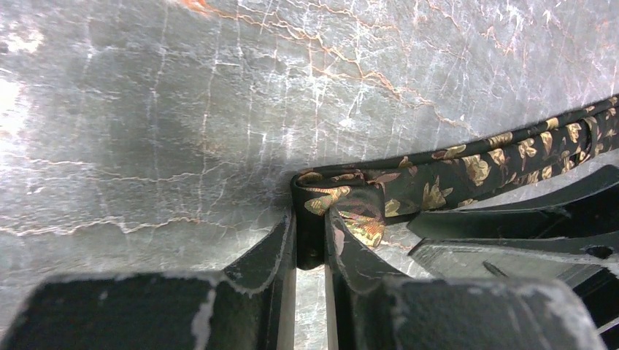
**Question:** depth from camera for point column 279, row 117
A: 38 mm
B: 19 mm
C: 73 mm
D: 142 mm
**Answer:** D

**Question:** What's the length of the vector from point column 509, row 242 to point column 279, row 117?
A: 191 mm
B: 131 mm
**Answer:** B

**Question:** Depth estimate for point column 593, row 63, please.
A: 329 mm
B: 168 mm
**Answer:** A

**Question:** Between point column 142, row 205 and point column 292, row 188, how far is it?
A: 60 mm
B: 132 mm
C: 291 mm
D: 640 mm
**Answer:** A

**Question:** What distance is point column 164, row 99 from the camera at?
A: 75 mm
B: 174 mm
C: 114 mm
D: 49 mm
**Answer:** C

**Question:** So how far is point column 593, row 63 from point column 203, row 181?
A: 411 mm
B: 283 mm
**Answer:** A

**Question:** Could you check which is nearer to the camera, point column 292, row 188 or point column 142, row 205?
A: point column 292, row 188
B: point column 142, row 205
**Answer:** B

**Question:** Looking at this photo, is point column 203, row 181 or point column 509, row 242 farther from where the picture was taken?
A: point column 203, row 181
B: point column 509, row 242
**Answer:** B

